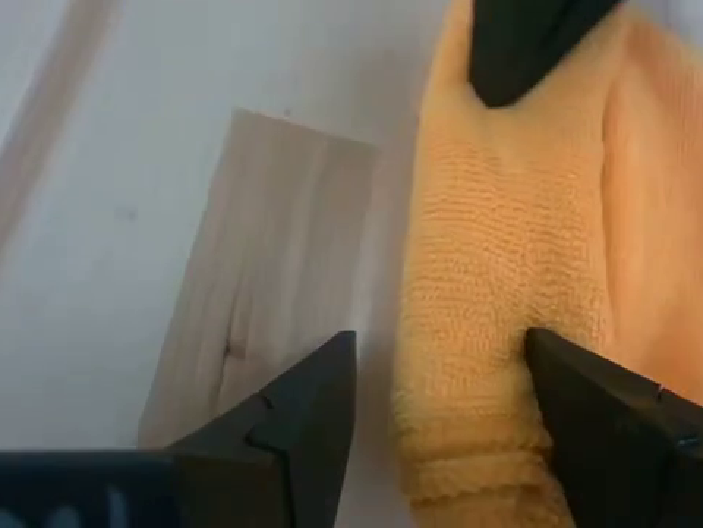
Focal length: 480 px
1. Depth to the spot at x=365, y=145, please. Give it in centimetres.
12.3
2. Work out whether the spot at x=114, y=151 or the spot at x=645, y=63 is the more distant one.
spot at x=645, y=63
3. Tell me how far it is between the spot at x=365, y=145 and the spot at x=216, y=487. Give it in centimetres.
9.7
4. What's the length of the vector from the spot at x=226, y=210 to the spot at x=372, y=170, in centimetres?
3.7
